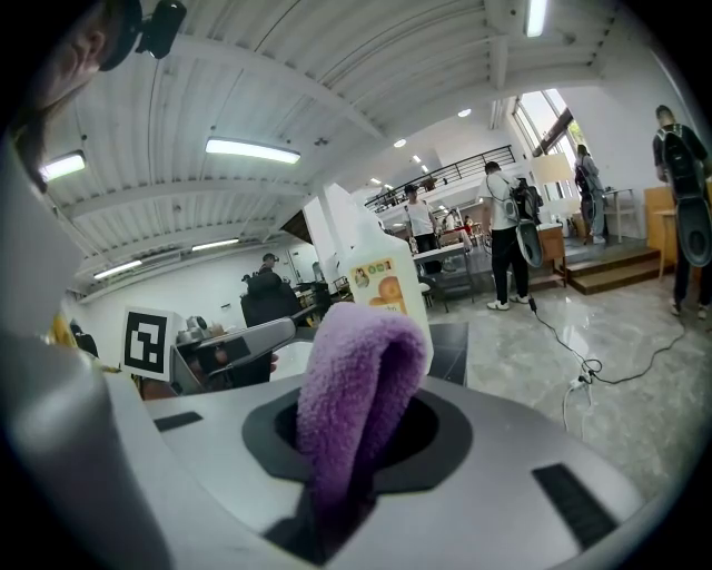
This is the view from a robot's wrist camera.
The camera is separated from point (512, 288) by 72.9 inches.
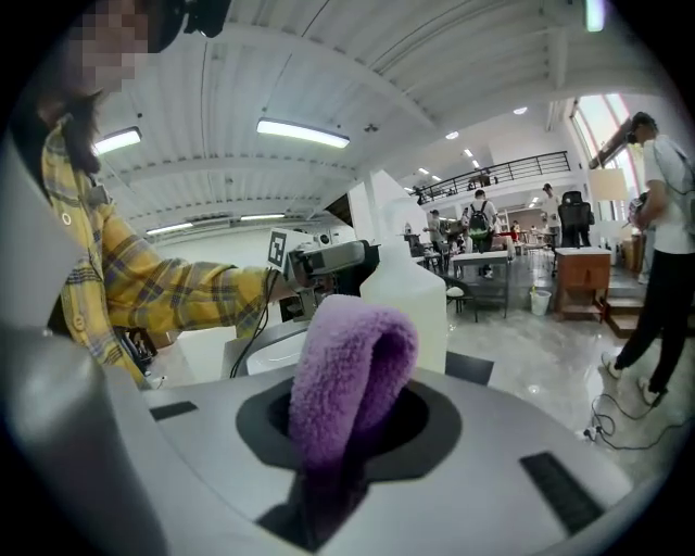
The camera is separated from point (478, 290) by 77.5 inches.
